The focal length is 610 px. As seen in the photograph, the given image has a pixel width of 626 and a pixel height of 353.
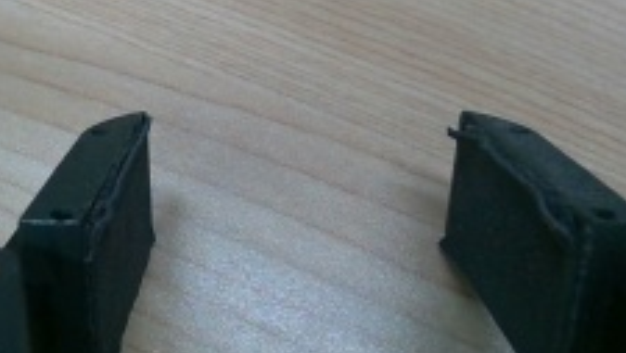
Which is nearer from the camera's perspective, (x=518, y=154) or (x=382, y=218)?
(x=518, y=154)

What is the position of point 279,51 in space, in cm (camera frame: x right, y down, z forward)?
(-0.7, -2.7, 12.9)

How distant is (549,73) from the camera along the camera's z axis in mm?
132

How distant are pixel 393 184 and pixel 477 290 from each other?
0.03 metres

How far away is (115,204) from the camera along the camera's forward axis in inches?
2.86

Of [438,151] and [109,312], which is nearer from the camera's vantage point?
[109,312]

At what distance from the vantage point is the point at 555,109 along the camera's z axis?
129 millimetres

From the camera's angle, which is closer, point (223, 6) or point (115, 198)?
point (115, 198)

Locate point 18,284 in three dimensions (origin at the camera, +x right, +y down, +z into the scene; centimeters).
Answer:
(-3.0, 1.1, 6.0)

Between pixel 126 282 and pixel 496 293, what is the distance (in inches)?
1.96

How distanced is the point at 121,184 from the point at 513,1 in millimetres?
103

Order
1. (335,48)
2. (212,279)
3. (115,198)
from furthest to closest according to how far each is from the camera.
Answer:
(335,48)
(212,279)
(115,198)

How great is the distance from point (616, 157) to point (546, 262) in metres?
0.06

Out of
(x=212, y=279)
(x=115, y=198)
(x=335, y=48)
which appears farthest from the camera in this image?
(x=335, y=48)

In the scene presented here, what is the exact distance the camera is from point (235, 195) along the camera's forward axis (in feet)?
0.38

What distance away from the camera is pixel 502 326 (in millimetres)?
86

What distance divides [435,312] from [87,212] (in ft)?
0.22

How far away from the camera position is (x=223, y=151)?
0.12 metres

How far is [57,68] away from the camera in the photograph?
12.3 centimetres

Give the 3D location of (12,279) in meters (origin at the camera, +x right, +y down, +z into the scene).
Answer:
(-0.031, 0.011, 0.060)

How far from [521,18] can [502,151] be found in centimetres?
6.5

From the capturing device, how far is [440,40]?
13.4cm

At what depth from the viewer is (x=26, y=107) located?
11.9 cm
